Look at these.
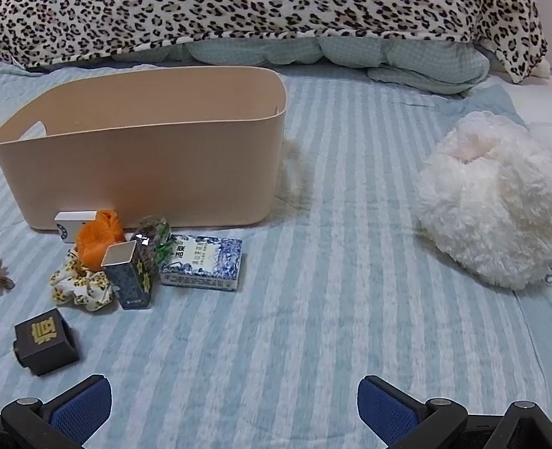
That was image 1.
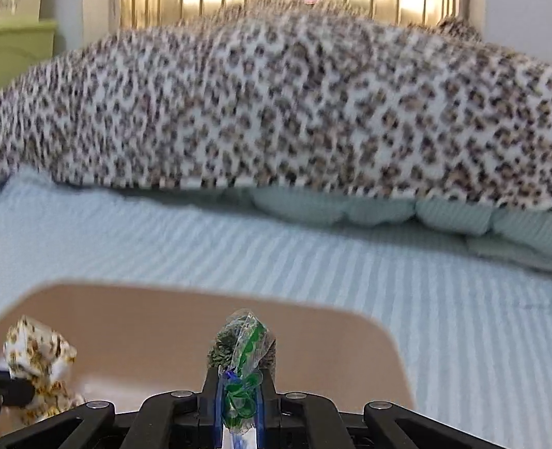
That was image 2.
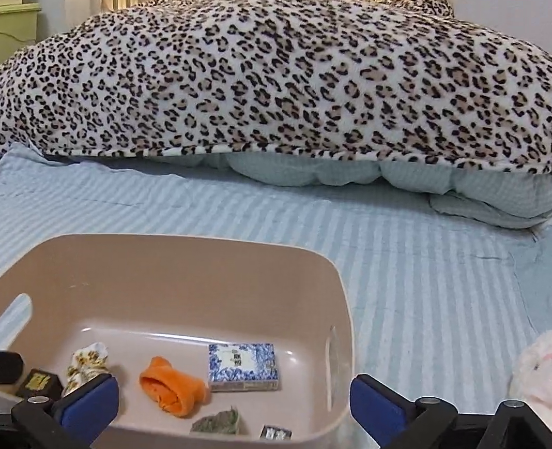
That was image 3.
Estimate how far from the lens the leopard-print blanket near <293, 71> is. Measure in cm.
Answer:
It's roughly 61.7 centimeters from the lens.
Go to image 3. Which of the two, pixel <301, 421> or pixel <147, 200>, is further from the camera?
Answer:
That would be pixel <147, 200>.
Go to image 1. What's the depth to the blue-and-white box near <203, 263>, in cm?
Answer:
I'd estimate 30.9 centimeters.
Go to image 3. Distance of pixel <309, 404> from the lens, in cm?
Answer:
31.6 centimeters or so.
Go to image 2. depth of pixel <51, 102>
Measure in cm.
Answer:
I'd say 71.2 centimeters.
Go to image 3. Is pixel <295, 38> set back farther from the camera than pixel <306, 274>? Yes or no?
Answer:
Yes.
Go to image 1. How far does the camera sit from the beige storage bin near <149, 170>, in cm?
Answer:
Looks like 32.0 centimeters.
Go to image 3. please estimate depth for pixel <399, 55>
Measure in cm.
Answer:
57.5 centimeters, roughly.
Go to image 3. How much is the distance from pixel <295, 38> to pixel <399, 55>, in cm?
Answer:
Roughly 17.5 centimeters in a straight line.
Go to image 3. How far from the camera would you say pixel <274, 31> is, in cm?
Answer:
Its depth is about 62.2 centimeters.
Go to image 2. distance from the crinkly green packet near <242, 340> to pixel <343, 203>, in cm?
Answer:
Just about 55.0 centimeters.
